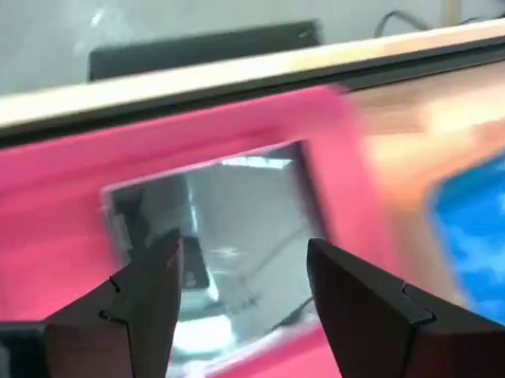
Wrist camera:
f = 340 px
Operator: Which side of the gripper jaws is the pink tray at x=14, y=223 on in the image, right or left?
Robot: Left.
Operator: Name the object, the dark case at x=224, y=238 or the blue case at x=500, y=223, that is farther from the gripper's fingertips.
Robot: The blue case.
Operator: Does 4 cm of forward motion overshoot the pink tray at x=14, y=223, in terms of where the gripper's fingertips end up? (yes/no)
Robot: No.
